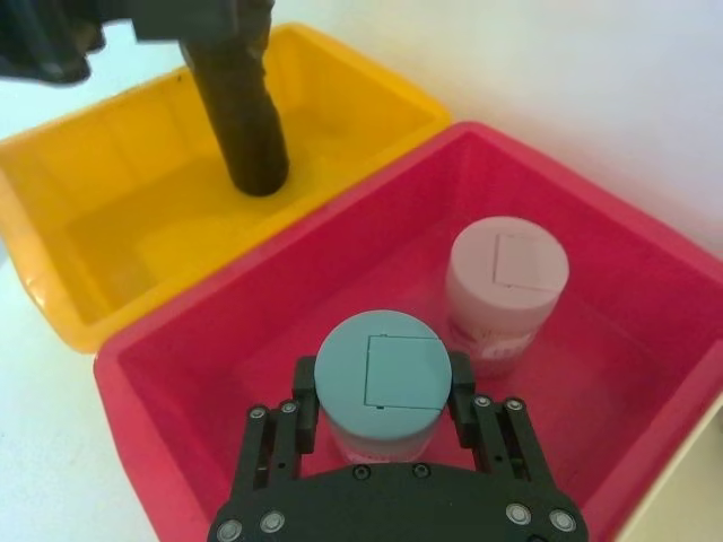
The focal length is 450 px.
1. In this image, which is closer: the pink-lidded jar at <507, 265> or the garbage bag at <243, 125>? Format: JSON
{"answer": "pink-lidded jar"}
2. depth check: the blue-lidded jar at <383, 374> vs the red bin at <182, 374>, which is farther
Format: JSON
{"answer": "red bin"}
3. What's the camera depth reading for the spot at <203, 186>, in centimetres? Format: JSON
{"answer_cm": 34.1}
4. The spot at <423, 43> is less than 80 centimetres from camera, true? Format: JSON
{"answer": true}
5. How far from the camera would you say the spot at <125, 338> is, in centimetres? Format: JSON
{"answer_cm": 19.1}
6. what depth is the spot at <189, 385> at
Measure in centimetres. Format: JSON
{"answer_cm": 23.1}
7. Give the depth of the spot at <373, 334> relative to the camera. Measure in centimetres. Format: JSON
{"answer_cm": 16.7}
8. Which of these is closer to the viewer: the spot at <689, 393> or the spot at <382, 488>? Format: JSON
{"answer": "spot at <382, 488>"}
